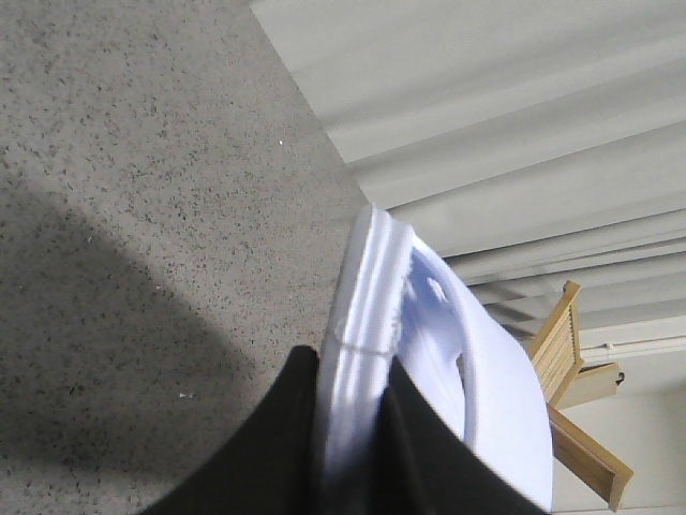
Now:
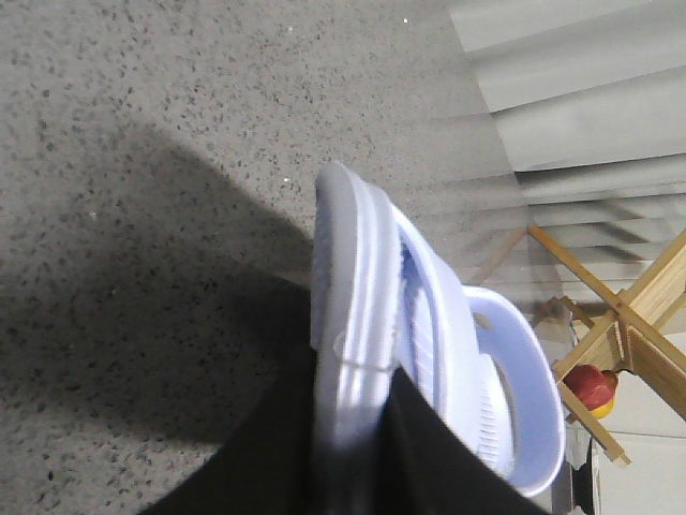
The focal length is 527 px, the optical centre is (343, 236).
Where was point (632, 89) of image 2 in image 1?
[491, 188]
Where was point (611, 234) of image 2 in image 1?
[503, 314]
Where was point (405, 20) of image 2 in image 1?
[281, 142]
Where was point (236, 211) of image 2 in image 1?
[106, 320]
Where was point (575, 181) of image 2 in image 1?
[461, 268]
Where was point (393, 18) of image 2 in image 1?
[268, 142]
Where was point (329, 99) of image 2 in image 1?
[203, 214]
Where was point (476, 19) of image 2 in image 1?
[350, 136]
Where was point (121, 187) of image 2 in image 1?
out of view
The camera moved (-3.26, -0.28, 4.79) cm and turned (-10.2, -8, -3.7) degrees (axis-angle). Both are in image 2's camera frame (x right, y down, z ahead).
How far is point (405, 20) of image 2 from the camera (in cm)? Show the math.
Same point in image 1: (281, 142)
Lens distortion: small
Corrected for the turn = (281, 142) rotated by (10.2, 8, 3.7) degrees = (363, 40)
Shift in x = 363 − 405 = -42 px
Pixels from centre = 363 − 343 = 20 px
Depth = (focal length × move right − pixels from centre × move ahead) / shift = (527 × (-3.26) − 20 × 4.79) / (-42) = (-1718.02 − 95.8) / (-42) = -1813.82 / (-42) = 43.2 cm
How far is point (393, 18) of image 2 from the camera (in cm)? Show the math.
Same point in image 1: (268, 142)
Lens distortion: small
Corrected for the turn = (268, 142) rotated by (10.2, 8, 3.7) degrees = (350, 40)
Shift in x = 350 − 393 = -43 px
Pixels from centre = 350 − 343 = 7 px
Depth = (focal length × move right − pixels from centre × move ahead) / shift = (527 × (-3.26) − 7 × 4.79) / (-43) = (-1718.02 − 33.53) / (-43) = -1751.55 / (-43) = 40.7 cm
